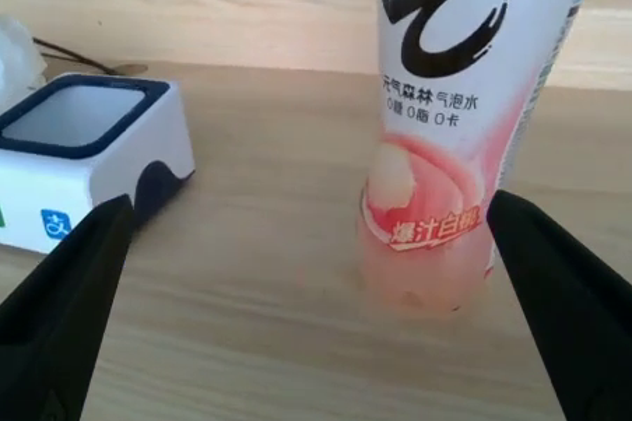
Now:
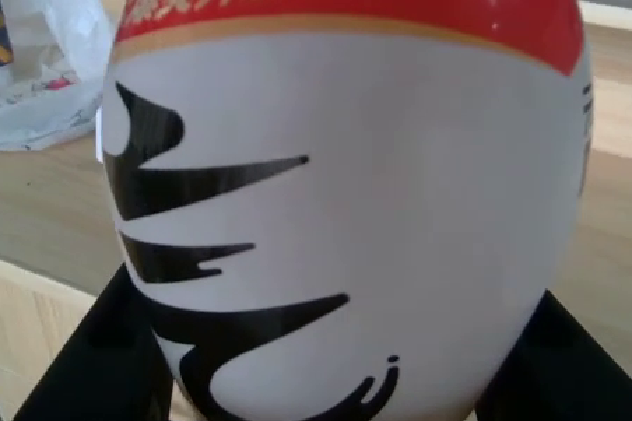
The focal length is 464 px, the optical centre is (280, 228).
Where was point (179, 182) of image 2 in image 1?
moved
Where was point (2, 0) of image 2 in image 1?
out of view
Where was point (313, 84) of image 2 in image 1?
out of view
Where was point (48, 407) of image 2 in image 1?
on the gripper
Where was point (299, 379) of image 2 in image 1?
out of view
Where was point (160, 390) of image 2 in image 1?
on the gripper
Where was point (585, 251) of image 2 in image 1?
out of view
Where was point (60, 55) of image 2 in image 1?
out of view
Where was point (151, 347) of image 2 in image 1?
on the gripper
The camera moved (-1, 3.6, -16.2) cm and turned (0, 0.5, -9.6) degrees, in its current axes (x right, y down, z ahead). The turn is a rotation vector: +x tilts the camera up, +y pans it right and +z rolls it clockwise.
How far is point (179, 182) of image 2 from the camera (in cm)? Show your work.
Same point in image 1: it moved, so can't triangulate
Depth by eye ≈ 6.2 cm
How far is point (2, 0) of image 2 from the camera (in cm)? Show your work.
Same point in image 1: out of view, so can't triangulate
Depth by eye ≈ 54.3 cm
